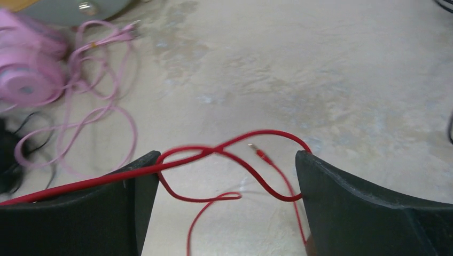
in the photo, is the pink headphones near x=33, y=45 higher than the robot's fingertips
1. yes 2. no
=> 1
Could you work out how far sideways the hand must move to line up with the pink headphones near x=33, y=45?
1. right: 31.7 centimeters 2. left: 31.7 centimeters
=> 2
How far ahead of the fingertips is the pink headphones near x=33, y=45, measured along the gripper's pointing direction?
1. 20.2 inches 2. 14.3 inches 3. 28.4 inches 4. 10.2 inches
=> 4
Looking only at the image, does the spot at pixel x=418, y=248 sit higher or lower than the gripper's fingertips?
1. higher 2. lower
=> 2
